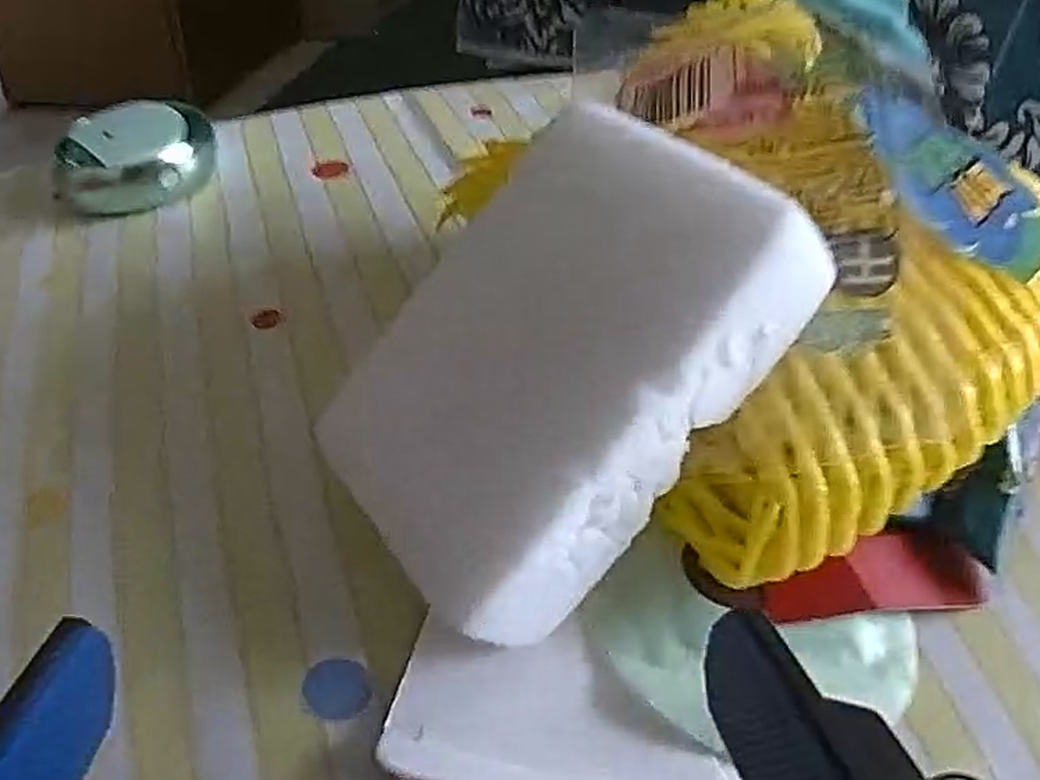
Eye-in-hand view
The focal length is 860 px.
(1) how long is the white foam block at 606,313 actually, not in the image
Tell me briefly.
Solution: Around 10 cm long.
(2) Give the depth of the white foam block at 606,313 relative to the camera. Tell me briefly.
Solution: Estimated at 15 cm.
